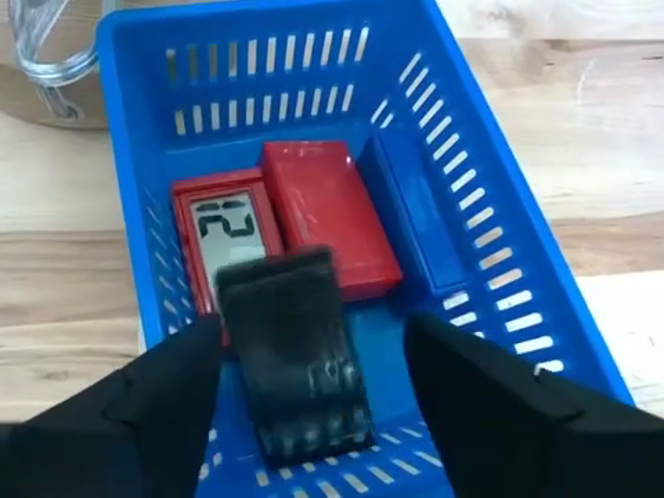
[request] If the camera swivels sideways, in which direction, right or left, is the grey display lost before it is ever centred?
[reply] right
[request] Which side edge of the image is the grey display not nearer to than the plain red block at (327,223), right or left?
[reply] right
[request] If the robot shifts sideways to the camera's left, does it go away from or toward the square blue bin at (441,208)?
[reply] away from
